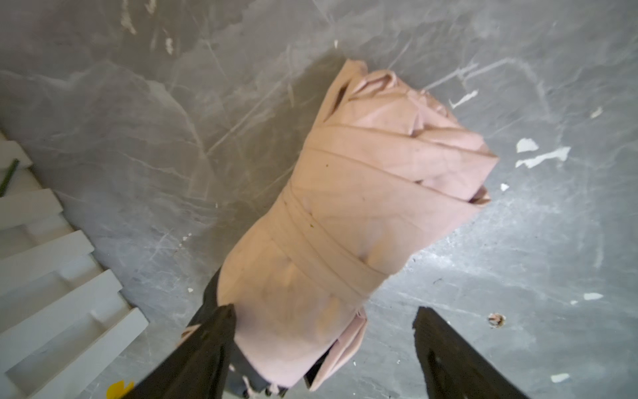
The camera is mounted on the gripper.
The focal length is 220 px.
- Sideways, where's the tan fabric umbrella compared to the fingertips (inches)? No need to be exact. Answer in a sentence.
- It comes to 1 in to the right.
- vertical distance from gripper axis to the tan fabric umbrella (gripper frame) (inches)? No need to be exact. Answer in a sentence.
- Offset is 2 in up.
